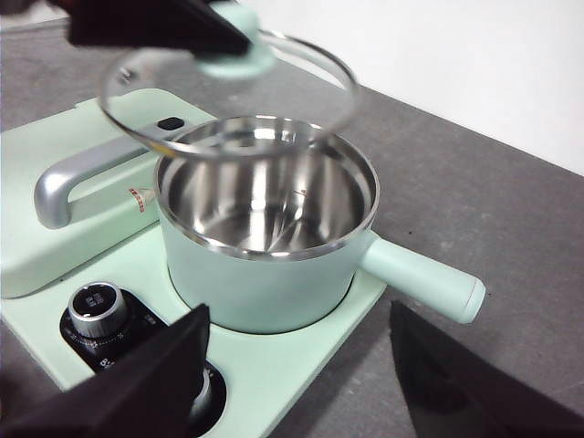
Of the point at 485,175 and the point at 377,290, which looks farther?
the point at 485,175

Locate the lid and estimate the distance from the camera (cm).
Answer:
(229, 96), 68.0 cm

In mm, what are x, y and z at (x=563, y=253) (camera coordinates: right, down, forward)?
(308, 42, 483)

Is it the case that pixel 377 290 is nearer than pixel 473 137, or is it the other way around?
pixel 377 290

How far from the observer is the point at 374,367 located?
34.9 centimetres

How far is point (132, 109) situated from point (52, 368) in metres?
0.278

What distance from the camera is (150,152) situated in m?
0.361

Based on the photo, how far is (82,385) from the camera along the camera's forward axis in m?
0.079

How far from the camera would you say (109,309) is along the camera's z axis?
0.892 feet

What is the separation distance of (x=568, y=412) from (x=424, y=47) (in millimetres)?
701

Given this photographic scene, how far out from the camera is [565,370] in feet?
1.205

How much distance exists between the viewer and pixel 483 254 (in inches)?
18.36

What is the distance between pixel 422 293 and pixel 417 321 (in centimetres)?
17.3

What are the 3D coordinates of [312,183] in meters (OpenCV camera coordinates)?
(0.011, -0.028, 0.342)

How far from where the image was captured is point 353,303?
0.325 m

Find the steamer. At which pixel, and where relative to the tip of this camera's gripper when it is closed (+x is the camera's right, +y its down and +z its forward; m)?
[265, 242], offset (-0.030, -0.009, 0.222)

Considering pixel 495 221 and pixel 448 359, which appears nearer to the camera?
pixel 448 359

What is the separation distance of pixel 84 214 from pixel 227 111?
372 mm

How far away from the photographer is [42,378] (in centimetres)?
30.8
